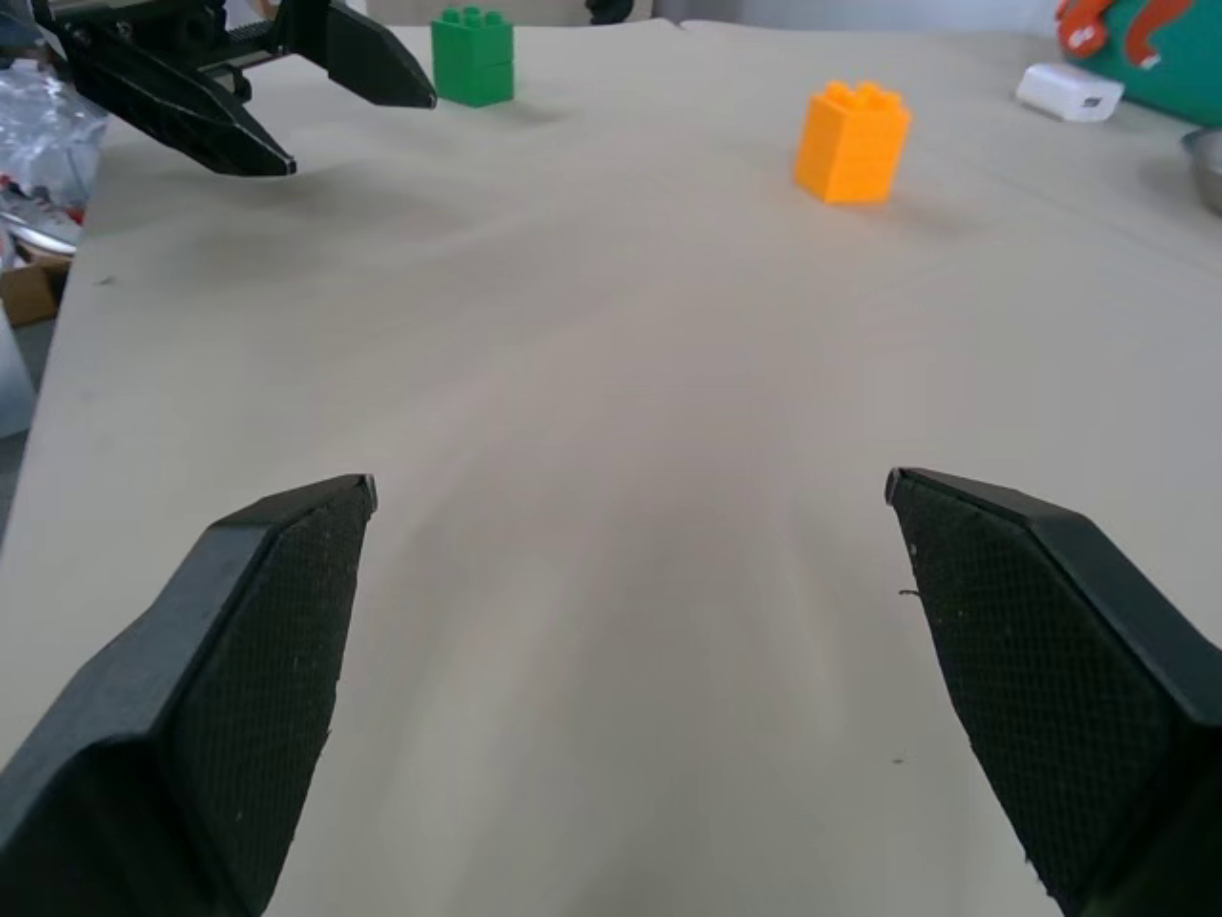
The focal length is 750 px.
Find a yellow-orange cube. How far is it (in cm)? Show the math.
Position in the image: (854, 140)
Edge pixels: (833, 203), (868, 83)
Span in pixels = sqrt((868 - 833)**2 + (203 - 83)**2) = 125 px
Real span ~ 5.3 cm
Depth = focal length * real span / span in pixels = 750 * 5.3 / 125 = 31.8 cm
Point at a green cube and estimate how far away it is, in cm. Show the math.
Position in the image: (472, 56)
Edge pixels: (432, 57), (512, 57)
Span in pixels = 512 - 432 = 80 px
Real span ~ 4.3 cm
Depth = focal length * real span / span in pixels = 750 * 4.3 / 80 = 40.3 cm
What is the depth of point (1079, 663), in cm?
6.4
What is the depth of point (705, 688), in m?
0.130
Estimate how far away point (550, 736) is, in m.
0.121
